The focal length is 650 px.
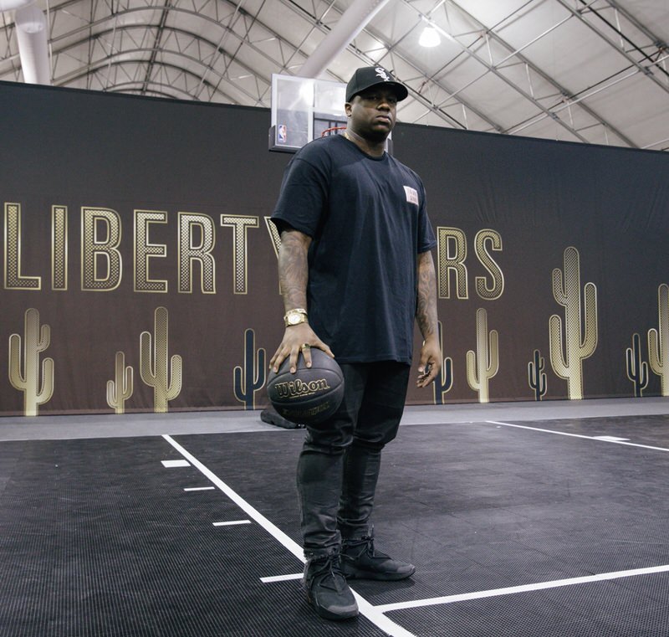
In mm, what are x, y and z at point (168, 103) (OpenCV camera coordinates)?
(-1594, -2064, 6270)

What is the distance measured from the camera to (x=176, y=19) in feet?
40.1

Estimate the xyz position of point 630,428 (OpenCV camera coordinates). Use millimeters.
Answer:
(2123, 785, 4676)

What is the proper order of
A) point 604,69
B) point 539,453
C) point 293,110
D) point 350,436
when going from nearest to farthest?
point 350,436 → point 539,453 → point 293,110 → point 604,69

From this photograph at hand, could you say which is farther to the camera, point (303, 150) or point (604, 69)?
point (604, 69)

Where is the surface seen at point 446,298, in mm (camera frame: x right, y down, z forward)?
(1199, -214, 6957)

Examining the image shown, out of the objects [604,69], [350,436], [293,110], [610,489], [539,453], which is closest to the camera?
[350,436]

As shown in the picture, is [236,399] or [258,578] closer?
[258,578]

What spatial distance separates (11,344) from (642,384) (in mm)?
6726

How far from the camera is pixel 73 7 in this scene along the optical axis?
10305 mm

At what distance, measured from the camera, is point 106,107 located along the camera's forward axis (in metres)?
6.13

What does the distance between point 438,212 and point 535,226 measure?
1210 millimetres

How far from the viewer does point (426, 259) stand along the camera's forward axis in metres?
1.79

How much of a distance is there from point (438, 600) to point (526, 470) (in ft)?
5.63

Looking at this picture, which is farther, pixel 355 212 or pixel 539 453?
pixel 539 453

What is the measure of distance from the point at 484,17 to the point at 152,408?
7297 mm

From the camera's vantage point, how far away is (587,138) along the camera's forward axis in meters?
10.9

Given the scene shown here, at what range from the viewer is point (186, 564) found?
5.75 feet

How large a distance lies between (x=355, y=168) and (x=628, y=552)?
4.36ft

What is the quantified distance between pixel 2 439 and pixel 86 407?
171 centimetres

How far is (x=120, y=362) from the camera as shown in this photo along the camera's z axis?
6.01 meters

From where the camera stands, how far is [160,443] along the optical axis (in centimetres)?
404

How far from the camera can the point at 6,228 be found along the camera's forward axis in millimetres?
5809
